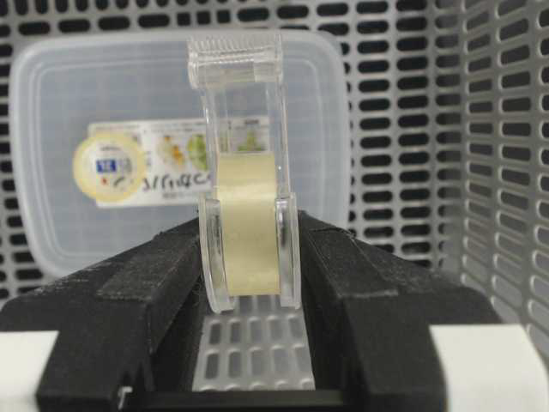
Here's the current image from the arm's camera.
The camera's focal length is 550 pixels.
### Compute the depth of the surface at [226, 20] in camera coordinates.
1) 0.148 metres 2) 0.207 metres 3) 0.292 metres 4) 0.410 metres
4

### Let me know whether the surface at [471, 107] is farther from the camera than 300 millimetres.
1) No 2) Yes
2

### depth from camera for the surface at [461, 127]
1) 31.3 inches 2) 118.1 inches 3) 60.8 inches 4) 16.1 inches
4

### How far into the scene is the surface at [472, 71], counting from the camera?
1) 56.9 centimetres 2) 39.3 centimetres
2

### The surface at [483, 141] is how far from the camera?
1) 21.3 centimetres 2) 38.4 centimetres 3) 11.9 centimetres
2

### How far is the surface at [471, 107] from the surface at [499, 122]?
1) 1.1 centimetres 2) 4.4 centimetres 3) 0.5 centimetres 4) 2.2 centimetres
2

